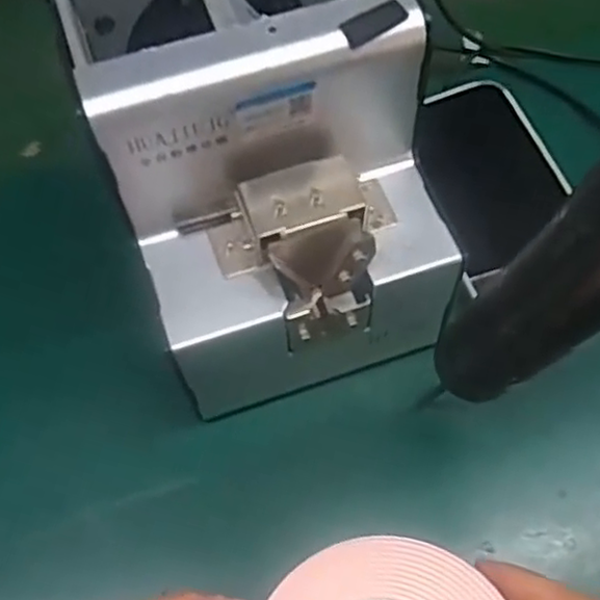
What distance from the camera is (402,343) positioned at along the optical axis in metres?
0.333

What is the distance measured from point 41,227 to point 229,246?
14.60 inches

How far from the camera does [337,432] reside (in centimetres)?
72.2

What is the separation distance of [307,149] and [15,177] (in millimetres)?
352

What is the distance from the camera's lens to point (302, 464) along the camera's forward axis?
73.0 centimetres

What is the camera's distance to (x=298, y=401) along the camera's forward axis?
0.717 metres

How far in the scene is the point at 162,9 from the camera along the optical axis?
318 mm

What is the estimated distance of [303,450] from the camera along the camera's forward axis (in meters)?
0.728

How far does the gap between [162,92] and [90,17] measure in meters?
0.083

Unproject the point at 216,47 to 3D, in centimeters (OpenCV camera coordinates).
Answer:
(-2.8, -8.6, 25.7)

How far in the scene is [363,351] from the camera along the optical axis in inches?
13.00

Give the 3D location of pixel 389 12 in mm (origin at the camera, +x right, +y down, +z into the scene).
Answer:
(32, -99, 260)

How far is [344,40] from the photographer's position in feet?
0.847

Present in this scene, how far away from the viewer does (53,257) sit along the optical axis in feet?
2.030

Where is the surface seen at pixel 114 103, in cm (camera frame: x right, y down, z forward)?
(-6.2, -6.4, 24.7)
